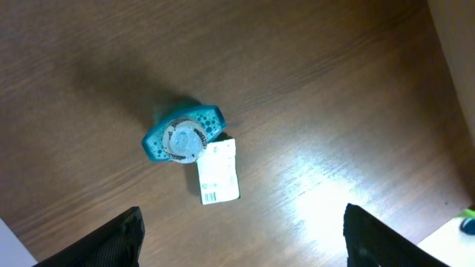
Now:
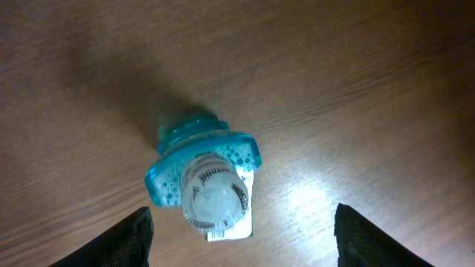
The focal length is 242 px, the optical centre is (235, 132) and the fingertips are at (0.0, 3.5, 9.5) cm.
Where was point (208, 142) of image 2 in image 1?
[183, 111]
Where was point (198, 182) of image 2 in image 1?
[171, 128]
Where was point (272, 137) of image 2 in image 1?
[249, 115]
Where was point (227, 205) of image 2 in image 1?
[193, 143]
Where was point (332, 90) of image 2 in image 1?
[296, 71]
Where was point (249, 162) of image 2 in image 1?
[215, 123]
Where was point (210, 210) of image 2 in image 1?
[182, 147]
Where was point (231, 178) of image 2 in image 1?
[193, 125]
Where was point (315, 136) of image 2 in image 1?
[287, 111]
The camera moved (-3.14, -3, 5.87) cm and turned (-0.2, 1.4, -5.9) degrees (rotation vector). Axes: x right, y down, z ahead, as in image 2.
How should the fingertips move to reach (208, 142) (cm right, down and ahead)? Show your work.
In image 1: (183, 111)
Lens distortion: small
Corrected for the turn = (183, 111) rotated by (0.2, -1.4, 5.9) degrees = (179, 104)
Parallax in y = 104 − 142 = -38 px
Pixels from centre = 104 − 132 = -28 px
Depth = (focal length × move down − pixels from centre × move ahead) ÷ parallax = (242 × (-3) − (-28) × 5.87) ÷ (-38) = (-726 − (-164.36)) ÷ (-38) = -561.64 ÷ (-38) = 14.8 cm
Right of the camera = (x − centre x) × depth ÷ focal length = (208 − 235) × 14.8 ÷ 242 = -1.7 cm
Down from the camera = (y − centre y) × depth ÷ focal length = (142 − 132) × 14.8 ÷ 242 = 0.6 cm
From the fingertips = (right, down, depth) − fingertips = (-1.7, 0.6, 14.8) − (0.0, 3.5, 9.5) = (-1.7, -2.9, 5.3) cm
Between the fingers? no
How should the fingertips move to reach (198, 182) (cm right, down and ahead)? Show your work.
In image 1: (171, 128)
Lens distortion: small
Corrected for the turn = (171, 128) rotated by (0.2, -1.4, 5.9) degrees = (165, 120)
Parallax in y = 120 − 182 = -62 px
Pixels from centre = 120 − 132 = -12 px
Depth = (focal length × move down − pixels from centre × move ahead) ÷ parallax = (242 × (-3) − (-12) × 5.87) ÷ (-62) = (-726 − (-70.44)) ÷ (-62) = -655.56 ÷ (-62) = 10.6 cm
Right of the camera = (x − centre x) × depth ÷ focal length = (198 − 235) × 10.6 ÷ 242 = -1.6 cm
Down from the camera = (y − centre y) × depth ÷ focal length = (182 − 132) × 10.6 ÷ 242 = 2.2 cm
From the fingertips = (right, down, depth) − fingertips = (-1.6, 2.2, 10.6) − (0.0, 3.5, 9.5) = (-1.6, -1.3, 1.1) cm
Between the fingers? no
